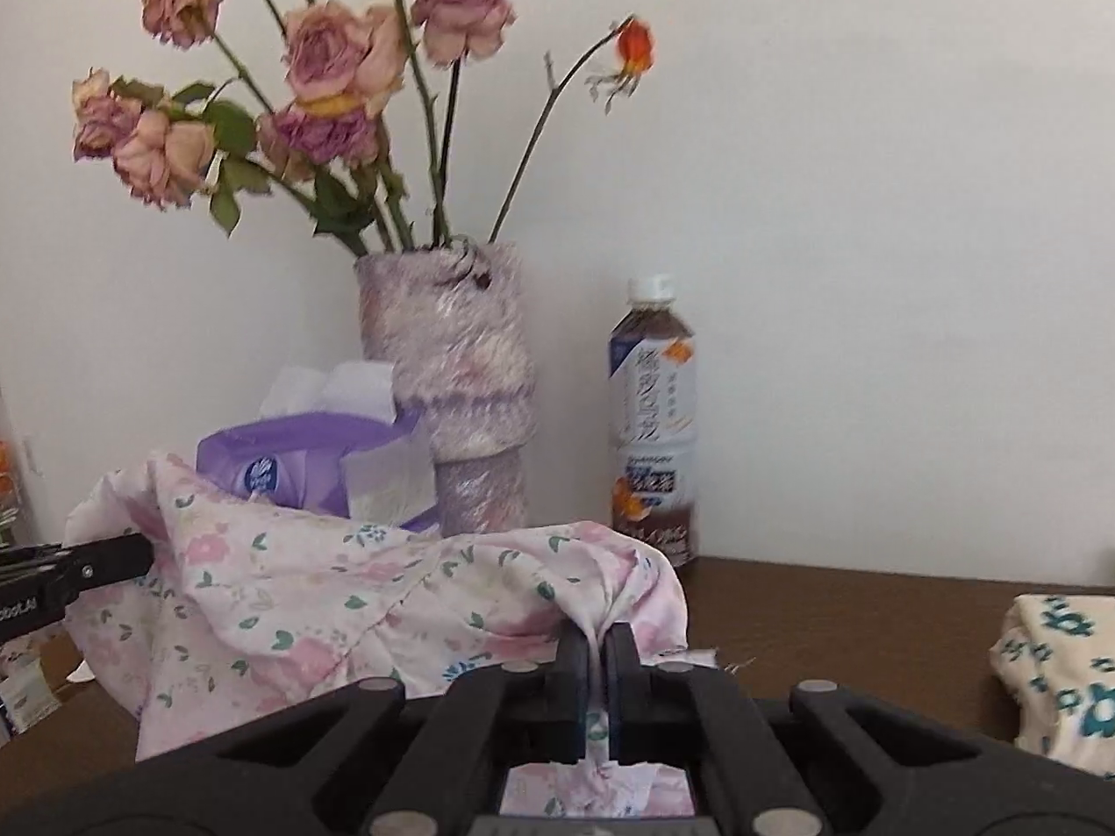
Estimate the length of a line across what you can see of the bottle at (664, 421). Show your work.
Real span ≈ 5.8 cm
Edge pixels: (612, 422), (694, 421)
Span in pixels = sqrt((694 - 612)^2 + (422 - 421)^2) = 82 px
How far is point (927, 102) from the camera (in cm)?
35.2
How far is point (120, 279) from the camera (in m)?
0.73
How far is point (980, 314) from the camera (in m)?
0.39
